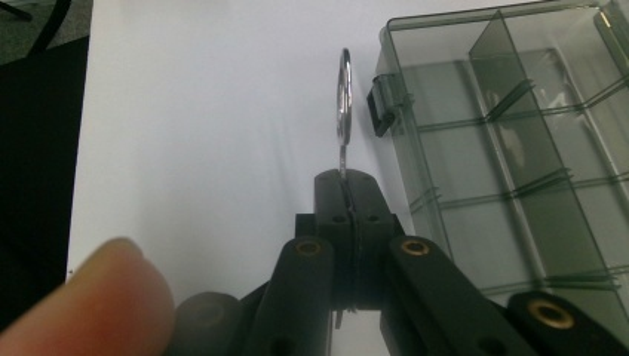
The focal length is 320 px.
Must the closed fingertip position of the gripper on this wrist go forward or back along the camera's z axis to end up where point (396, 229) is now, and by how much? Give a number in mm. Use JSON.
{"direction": "back", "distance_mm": 28}

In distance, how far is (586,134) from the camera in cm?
19.4

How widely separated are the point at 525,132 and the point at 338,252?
143 millimetres

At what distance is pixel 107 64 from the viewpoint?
0.708 feet

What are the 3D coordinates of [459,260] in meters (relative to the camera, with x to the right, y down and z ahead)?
(0.079, 0.045, 0.174)

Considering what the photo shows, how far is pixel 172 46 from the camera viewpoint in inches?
8.62

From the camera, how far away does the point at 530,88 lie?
16.1 centimetres

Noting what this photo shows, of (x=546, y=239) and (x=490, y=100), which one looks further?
(x=490, y=100)

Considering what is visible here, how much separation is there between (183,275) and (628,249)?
241mm

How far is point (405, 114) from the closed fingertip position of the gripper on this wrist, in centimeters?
7.1

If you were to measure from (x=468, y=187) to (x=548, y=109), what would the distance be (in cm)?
7.7

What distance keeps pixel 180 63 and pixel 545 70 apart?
240 mm

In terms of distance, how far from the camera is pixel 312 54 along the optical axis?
21.5cm

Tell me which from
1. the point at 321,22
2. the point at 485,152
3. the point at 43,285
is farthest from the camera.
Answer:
the point at 43,285

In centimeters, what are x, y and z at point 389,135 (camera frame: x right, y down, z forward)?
(4.6, -2.5, 19.6)

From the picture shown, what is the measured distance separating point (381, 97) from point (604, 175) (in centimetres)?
14.0

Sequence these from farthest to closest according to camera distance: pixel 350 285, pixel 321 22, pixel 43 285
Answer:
pixel 43 285, pixel 321 22, pixel 350 285

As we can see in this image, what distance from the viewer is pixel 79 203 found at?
7.33 inches

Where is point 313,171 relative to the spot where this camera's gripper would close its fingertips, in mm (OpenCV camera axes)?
(-9, -10, 77)

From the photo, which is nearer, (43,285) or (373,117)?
(373,117)

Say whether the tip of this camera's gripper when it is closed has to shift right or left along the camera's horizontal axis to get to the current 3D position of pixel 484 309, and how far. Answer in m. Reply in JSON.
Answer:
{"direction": "right", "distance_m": 0.020}

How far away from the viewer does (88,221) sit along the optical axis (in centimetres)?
18.3

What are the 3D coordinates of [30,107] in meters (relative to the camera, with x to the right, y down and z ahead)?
(-0.267, -0.066, 0.301)

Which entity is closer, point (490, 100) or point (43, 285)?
point (490, 100)

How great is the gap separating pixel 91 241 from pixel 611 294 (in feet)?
0.827

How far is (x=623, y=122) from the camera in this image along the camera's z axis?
18.3cm

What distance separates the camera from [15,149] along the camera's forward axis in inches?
11.35
